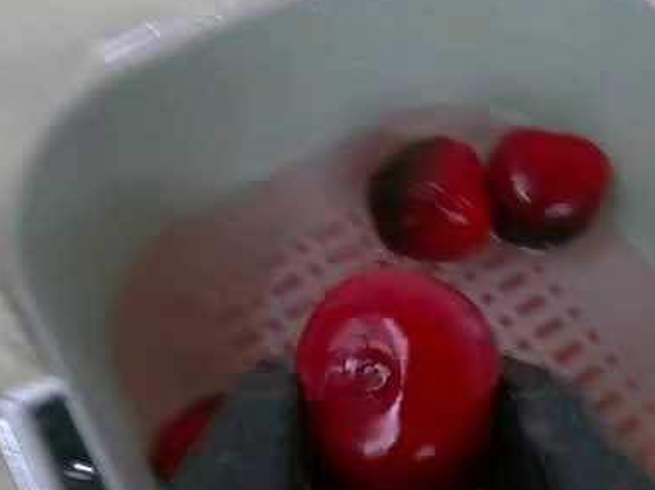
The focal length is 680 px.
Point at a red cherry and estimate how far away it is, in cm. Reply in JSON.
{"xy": [396, 355], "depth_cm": 8.1}
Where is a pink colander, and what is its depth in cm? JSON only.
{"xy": [635, 355], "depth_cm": 17.5}
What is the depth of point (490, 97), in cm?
17.3
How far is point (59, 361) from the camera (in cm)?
11.1
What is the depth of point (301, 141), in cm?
16.8
